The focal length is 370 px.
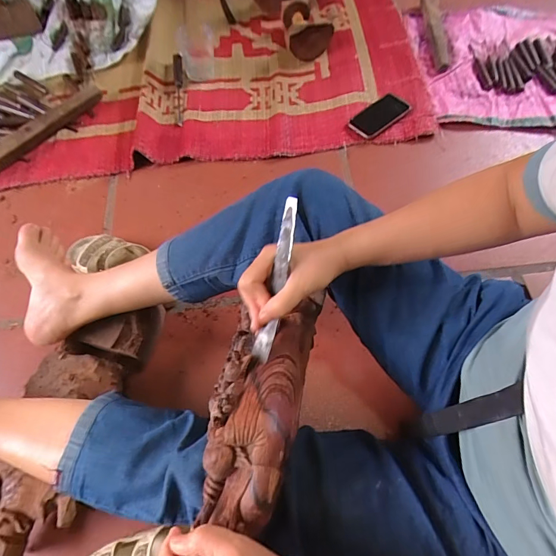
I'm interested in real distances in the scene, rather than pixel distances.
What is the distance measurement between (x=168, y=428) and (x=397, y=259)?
0.33 meters

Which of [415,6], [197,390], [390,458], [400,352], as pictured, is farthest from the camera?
[415,6]

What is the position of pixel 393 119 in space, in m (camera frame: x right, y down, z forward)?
(0.265, -0.364, 0.858)

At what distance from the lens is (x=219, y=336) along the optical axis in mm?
653

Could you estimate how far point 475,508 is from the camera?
0.35 m

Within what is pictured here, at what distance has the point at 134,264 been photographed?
51.8cm

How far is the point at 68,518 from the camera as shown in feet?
1.53

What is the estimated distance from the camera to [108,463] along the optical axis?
42.1cm

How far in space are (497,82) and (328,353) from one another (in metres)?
0.81

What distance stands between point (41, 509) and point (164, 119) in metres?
0.78

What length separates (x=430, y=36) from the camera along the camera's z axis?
1.01 m

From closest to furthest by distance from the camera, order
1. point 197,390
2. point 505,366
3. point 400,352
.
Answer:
point 505,366 < point 400,352 < point 197,390

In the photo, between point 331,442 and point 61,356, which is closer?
point 331,442

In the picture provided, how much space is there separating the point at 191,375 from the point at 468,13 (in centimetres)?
119.2

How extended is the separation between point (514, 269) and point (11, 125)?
112.1 cm

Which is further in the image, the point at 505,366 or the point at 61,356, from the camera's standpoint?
the point at 61,356

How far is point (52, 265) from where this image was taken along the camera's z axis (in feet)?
1.78

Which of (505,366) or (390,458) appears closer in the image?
(505,366)

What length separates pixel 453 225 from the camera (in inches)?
15.39

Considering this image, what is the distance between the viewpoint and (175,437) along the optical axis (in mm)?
438

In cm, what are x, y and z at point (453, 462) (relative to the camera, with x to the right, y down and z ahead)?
(17.5, 18.4, 37.2)

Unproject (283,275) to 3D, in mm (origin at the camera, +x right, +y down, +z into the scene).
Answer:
(5, -2, 374)

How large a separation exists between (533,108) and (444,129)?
23.0 centimetres
